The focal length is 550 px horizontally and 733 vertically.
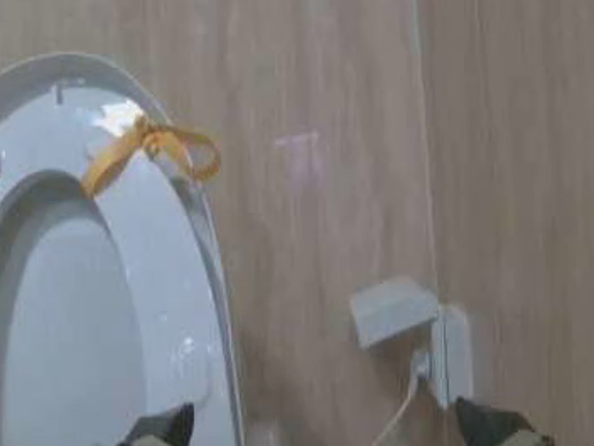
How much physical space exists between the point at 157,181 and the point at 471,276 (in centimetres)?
39.9

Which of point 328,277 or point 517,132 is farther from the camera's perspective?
point 328,277

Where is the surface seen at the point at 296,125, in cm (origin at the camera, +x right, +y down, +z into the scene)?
(0.1, -11.2, 86.1)

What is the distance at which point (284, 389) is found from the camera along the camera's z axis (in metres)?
0.862

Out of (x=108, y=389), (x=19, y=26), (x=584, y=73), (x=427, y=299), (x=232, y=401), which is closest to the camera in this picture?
(x=584, y=73)

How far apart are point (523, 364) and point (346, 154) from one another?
0.390 meters

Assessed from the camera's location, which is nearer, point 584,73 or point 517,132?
point 584,73

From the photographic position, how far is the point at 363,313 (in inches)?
28.95

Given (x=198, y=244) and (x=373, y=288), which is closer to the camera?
(x=198, y=244)

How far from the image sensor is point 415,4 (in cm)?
85.8

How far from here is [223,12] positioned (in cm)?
86.0

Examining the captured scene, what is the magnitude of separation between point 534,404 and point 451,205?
0.886ft

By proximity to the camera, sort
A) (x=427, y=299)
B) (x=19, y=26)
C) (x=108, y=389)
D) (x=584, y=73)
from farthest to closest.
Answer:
(x=19, y=26) → (x=427, y=299) → (x=108, y=389) → (x=584, y=73)

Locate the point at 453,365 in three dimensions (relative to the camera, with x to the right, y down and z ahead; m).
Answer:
(0.212, 0.145, 0.727)

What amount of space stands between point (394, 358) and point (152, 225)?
1.456ft

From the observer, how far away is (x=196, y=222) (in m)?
0.571

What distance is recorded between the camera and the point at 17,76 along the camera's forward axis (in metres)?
0.632

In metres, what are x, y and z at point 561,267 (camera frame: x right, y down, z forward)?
(0.230, 0.029, 0.468)

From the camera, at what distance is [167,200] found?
575 mm

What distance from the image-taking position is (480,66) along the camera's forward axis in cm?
62.4

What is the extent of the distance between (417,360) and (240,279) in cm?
28.6

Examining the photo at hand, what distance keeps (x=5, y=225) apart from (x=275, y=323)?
1.327ft

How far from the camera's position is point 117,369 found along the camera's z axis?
594 mm
